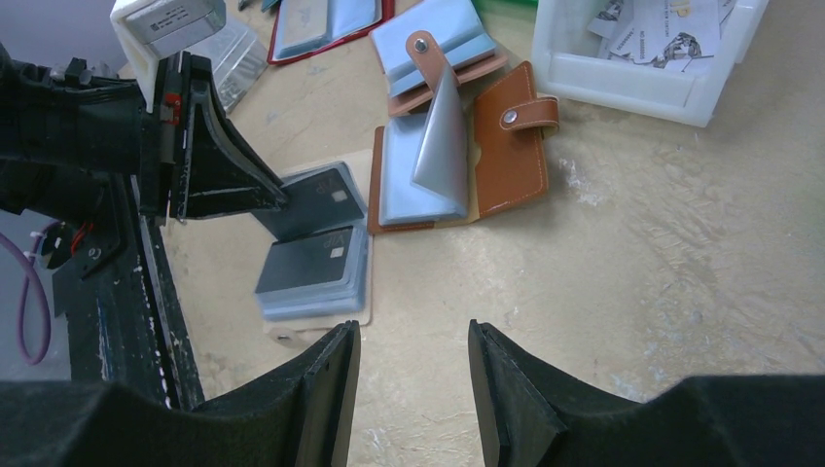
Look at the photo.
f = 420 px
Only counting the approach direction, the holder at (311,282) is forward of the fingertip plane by 144 mm.
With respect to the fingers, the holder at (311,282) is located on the left.
